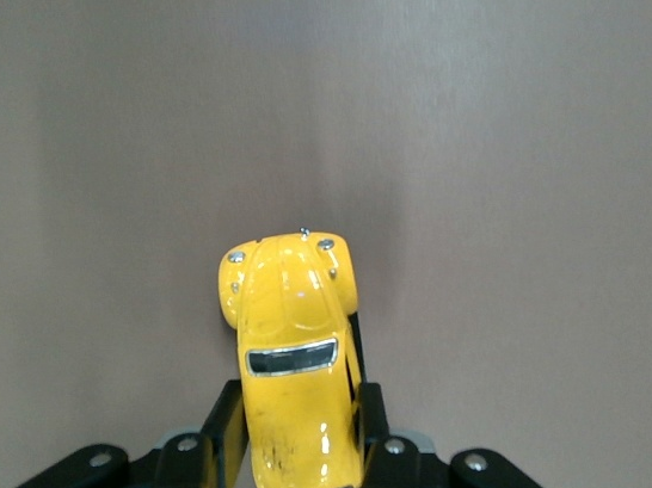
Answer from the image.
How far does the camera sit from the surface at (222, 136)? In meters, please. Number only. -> 0.178
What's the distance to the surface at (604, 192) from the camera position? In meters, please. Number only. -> 0.176
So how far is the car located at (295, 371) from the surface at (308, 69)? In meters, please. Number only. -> 0.111
